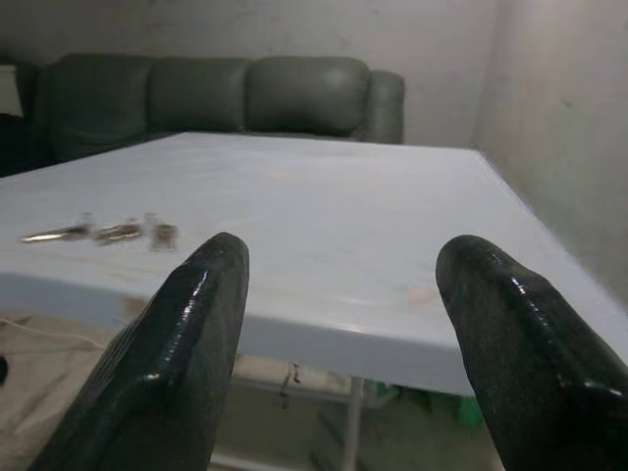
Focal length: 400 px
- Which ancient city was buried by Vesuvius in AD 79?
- Pompeii
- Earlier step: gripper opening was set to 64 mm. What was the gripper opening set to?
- 64 mm
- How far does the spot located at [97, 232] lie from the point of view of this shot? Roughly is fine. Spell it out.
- Forty-two centimetres
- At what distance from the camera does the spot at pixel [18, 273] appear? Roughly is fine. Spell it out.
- Thirty-three centimetres
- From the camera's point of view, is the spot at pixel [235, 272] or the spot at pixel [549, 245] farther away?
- The spot at pixel [549, 245]
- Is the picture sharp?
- No, the scene beyond the gripper is rather blurry and dimly lit.
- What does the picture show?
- Two black gripper fingers in front of a white table with a few small shiny items on it, and a dark green sofa against the wall behind.
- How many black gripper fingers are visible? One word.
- Two
